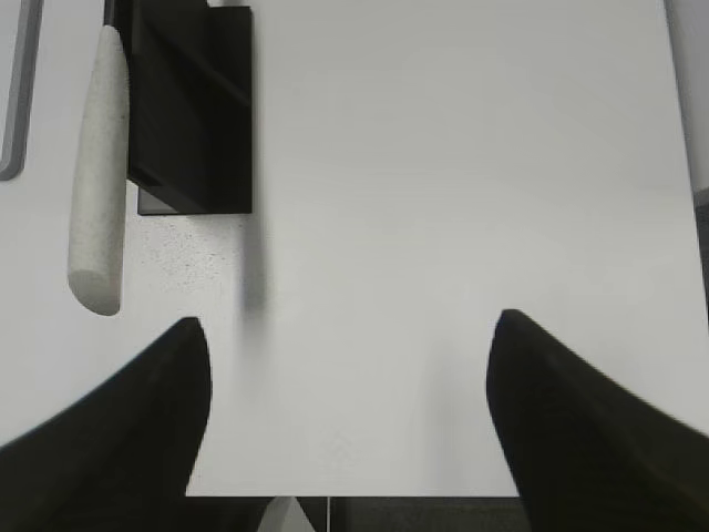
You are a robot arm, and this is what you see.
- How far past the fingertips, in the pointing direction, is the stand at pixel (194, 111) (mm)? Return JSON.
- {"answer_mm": 259}
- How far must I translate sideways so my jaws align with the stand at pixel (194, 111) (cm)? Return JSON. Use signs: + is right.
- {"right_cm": -9.6}
